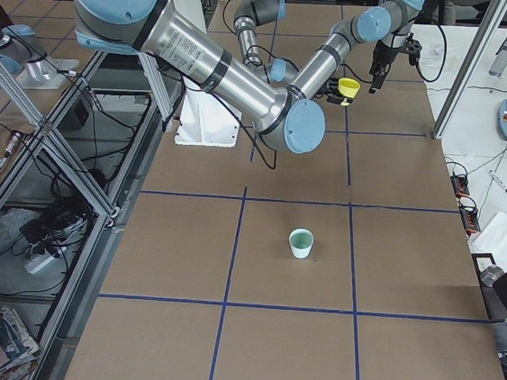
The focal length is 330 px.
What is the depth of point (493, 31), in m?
1.048
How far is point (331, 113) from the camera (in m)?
1.550
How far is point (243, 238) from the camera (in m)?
1.157
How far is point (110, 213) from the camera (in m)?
2.136
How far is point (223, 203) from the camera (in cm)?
123.7
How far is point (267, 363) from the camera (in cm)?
92.8
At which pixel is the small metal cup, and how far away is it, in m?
(489, 276), 1.083 m
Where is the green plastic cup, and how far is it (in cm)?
(301, 239), 111.8 cm
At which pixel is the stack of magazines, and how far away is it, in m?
(19, 352), 1.514 m
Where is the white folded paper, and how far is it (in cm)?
(497, 233), 127.1 cm
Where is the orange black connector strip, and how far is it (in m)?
(469, 216), 1.287 m
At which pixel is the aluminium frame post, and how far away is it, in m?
(493, 14), 1.016 m
